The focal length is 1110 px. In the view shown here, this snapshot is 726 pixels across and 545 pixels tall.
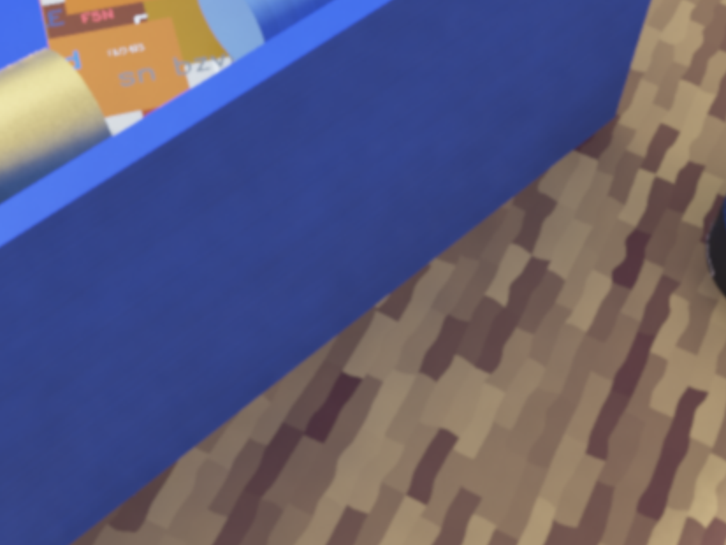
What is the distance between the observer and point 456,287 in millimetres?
582

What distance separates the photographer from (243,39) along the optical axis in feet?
1.984

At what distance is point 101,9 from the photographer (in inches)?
25.46

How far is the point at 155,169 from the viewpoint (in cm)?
36.3

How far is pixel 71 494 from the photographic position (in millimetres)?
482

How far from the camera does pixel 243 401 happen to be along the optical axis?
542 millimetres

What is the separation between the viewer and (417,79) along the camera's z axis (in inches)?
17.37
